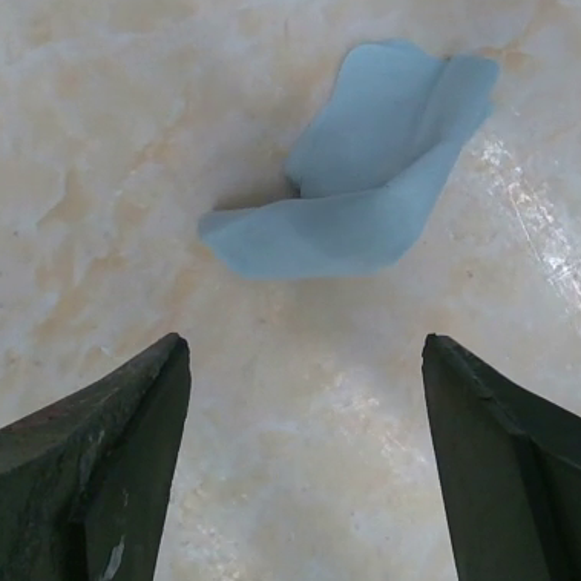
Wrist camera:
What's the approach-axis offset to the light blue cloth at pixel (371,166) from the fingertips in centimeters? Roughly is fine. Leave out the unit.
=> 8
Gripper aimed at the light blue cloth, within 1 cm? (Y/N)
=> N
